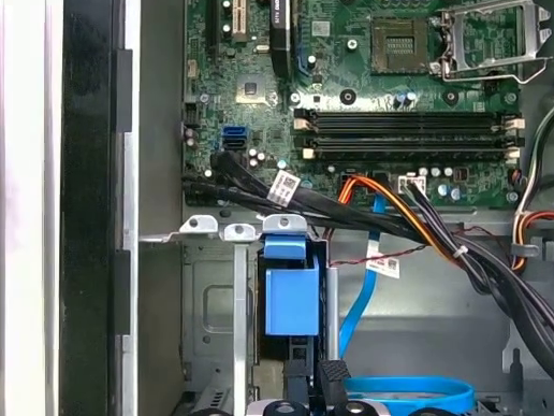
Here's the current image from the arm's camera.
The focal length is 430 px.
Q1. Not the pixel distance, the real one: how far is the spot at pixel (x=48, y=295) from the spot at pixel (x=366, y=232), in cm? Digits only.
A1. 25.3

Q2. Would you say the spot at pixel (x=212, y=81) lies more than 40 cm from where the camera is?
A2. no

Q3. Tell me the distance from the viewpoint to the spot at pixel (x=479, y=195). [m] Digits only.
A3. 0.307

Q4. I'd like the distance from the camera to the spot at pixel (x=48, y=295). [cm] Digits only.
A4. 33.6

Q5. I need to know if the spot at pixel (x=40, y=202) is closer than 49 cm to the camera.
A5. yes

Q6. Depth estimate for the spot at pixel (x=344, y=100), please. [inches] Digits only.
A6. 12.3

